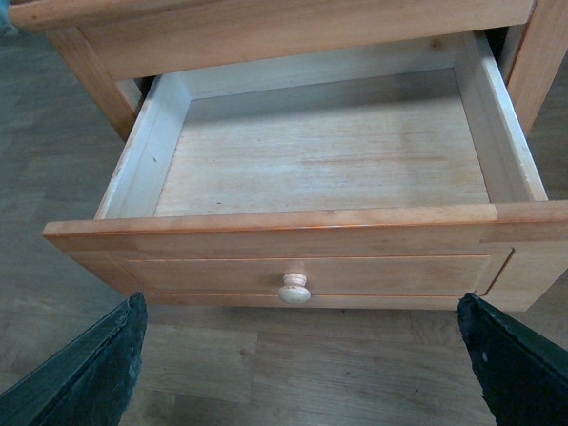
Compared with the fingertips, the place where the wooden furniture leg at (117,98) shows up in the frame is higher.
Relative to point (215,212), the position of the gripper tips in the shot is lower.
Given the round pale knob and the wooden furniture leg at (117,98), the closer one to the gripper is the round pale knob.
